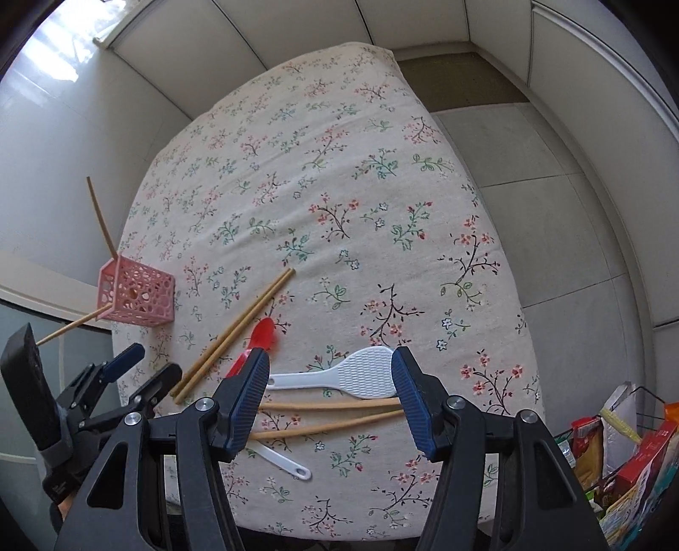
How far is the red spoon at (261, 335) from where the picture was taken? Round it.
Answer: about 25 cm
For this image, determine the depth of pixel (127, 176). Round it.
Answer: about 55 cm
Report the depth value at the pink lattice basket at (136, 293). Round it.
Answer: about 26 cm
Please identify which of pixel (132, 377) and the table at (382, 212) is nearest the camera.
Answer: the table at (382, 212)
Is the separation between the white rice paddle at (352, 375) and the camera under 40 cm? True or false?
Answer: true
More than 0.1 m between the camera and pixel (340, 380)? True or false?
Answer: true
